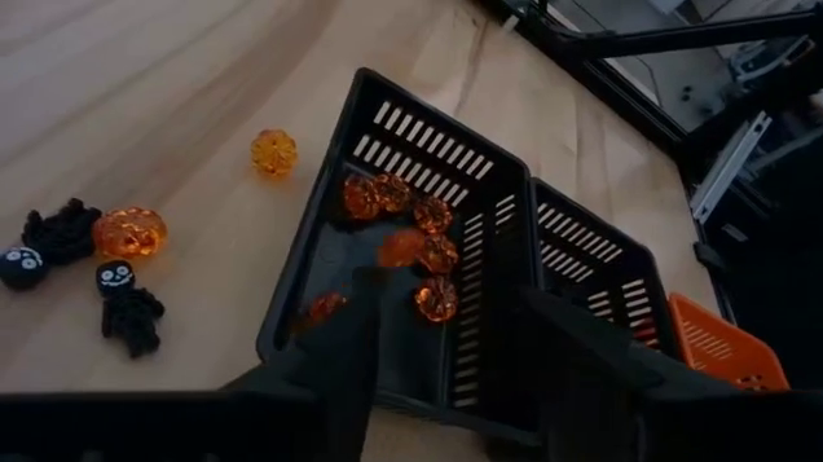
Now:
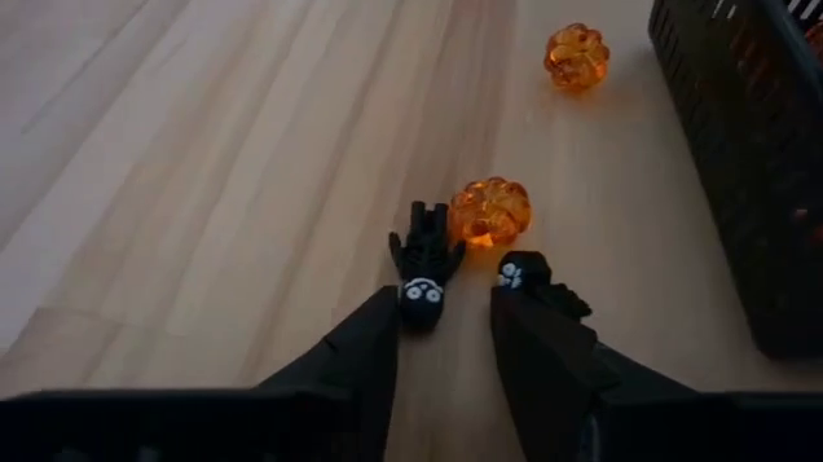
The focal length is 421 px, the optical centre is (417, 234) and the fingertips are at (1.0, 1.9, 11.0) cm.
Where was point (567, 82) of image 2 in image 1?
[259, 165]
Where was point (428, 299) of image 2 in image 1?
[22, 264]
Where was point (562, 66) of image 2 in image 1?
[257, 154]
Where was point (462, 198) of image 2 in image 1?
[115, 212]
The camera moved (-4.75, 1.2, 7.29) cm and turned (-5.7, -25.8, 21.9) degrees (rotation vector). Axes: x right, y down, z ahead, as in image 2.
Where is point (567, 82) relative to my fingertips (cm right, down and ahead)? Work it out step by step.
In image 1: (259, 165)
Lens distortion: small
Without the rotation = (259, 165) rotated by (5.7, 25.8, -21.9) degrees = (429, 154)
Parallax in x = 429 - 567 = -138 px
Pixels from centre = 429 - 417 = 12 px
Depth = (focal length × move right - pixels from centre × move ahead) / parallax = (421 × (-4.75) - 12 × 7.29) / (-138) = (-1999.75 - 87.48) / (-138) = -2087.23 / (-138) = 15.1 cm
Right of the camera = (x - centre x) × depth / focal length = (567 - 417) × 15.1 / 421 = 5.4 cm
Down from the camera = (y - centre y) × depth / focal length = (82 - 234) × 15.1 / 421 = -5.5 cm
Offset = (right, down, depth) - fingertips = (5.4, -5.5, 15.1) - (1.0, 1.9, 11.0) = (4.4, -7.4, 4.1) cm
If I closed now, would that point be between the fingertips? no
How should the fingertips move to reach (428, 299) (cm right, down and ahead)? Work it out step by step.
In image 1: (22, 264)
Lens distortion: small
Without the rotation = (22, 264) rotated by (5.7, 25.8, -21.9) degrees = (306, 300)
Parallax in x = 306 - 428 = -122 px
Pixels from centre = 306 - 417 = -111 px
Depth = (focal length × move right - pixels from centre × move ahead) / parallax = (421 × (-4.75) - (-111) × 7.29) / (-122) = (-1999.75 - (-809.19)) / (-122) = -1190.56 / (-122) = 9.8 cm
Right of the camera = (x - centre x) × depth / focal length = (428 - 417) × 9.8 / 421 = 0.3 cm
Down from the camera = (y - centre y) × depth / focal length = (299 - 234) × 9.8 / 421 = 1.5 cm
Offset = (right, down, depth) - fingertips = (0.3, 1.5, 9.8) - (1.0, 1.9, 11.0) = (-0.7, -0.4, -1.2) cm
If I closed now, would that point be between the fingertips? yes
